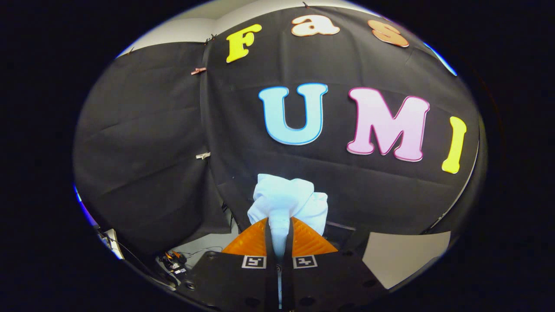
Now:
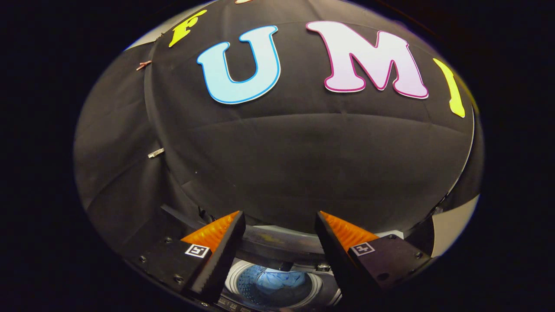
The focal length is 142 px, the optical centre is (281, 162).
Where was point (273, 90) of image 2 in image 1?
[314, 142]
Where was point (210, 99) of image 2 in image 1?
[267, 134]
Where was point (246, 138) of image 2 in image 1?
[287, 166]
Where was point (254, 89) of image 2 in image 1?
[301, 138]
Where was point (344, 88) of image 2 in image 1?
[358, 151]
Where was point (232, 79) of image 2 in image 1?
[286, 124]
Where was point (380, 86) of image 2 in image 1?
[384, 152]
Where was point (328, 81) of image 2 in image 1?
[349, 145]
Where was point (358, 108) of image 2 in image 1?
[364, 164]
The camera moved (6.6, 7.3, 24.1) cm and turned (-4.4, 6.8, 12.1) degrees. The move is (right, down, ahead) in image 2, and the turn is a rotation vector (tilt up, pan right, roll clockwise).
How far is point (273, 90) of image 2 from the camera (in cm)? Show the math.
Same point in image 1: (314, 142)
Lens distortion: too large to triangulate
Estimated depth ≈ 36.5 cm
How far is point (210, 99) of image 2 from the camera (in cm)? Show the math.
Same point in image 1: (267, 134)
Lens distortion: too large to triangulate
Estimated depth ≈ 43.2 cm
